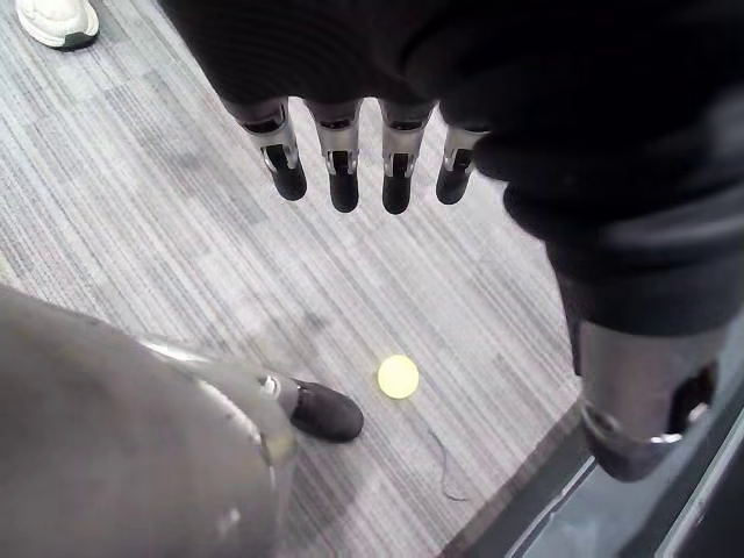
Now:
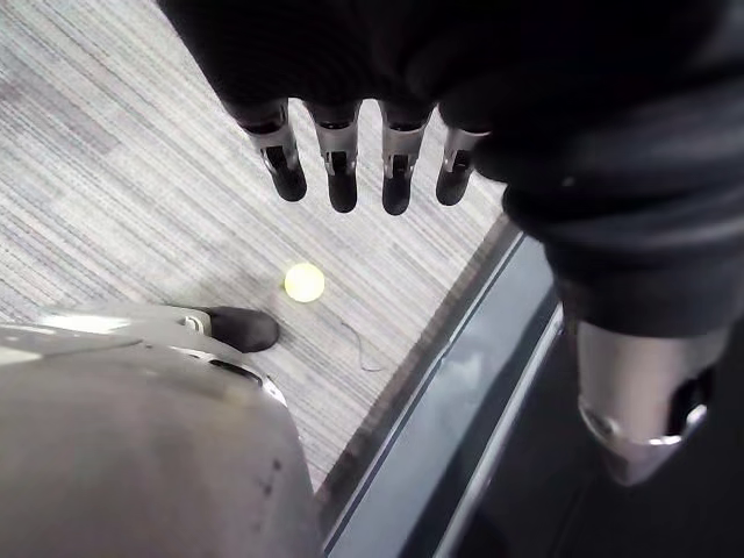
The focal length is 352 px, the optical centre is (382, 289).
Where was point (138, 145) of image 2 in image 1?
[283, 222]
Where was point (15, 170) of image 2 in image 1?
[180, 225]
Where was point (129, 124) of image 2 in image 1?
[281, 204]
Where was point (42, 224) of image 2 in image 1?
[186, 275]
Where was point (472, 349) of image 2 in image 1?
[589, 512]
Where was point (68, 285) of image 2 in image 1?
[188, 333]
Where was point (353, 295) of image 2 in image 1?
[447, 402]
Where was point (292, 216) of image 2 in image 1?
[398, 306]
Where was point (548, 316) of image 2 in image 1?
[690, 488]
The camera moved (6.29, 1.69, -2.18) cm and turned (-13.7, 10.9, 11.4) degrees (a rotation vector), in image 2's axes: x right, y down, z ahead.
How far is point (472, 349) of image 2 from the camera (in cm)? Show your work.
Match in image 1: (589, 512)
Lens distortion: small
With the camera's turn undone = (589, 512) rotated by (13.7, -10.9, -11.4) degrees = (517, 365)
Parallax in x = 517 − 472 = 45 px
Pixels from centre = 517 − 382 = 135 px
Depth = (focal length × move right − pixels from centre × move ahead) / parallax = (352 × 6.29 − 135 × (-2.18)) / 45 = (2214.08 − (-294.3)) / 45 = 2508.38 / 45 = 55.7 cm
